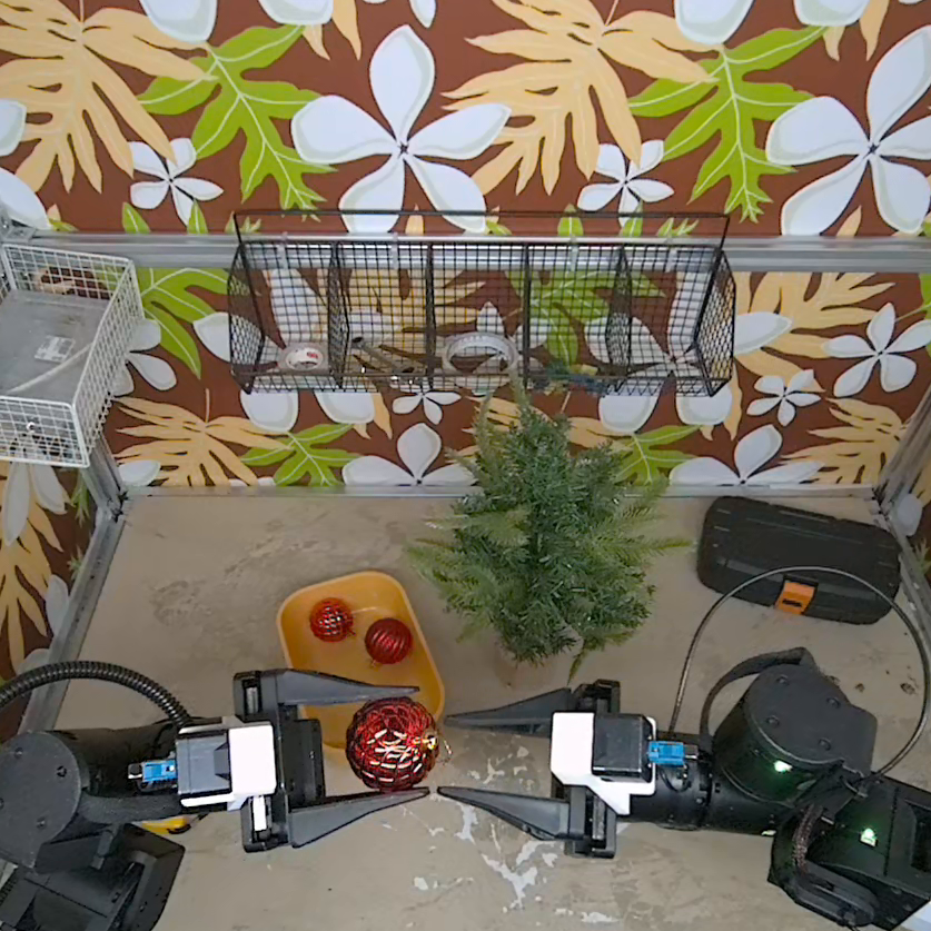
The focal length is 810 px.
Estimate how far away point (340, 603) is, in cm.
105.0
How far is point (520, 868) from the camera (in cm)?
87.8
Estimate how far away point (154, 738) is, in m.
0.49
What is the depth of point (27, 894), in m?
0.47
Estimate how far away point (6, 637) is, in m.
1.00
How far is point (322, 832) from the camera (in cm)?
45.0
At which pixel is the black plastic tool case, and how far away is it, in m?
(743, 543), 1.101 m
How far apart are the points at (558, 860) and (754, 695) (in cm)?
52.4
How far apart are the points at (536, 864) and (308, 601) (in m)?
0.43
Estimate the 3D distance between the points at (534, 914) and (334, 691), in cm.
49.8
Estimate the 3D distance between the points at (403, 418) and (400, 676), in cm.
37.7
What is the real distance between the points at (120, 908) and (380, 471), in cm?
84.5
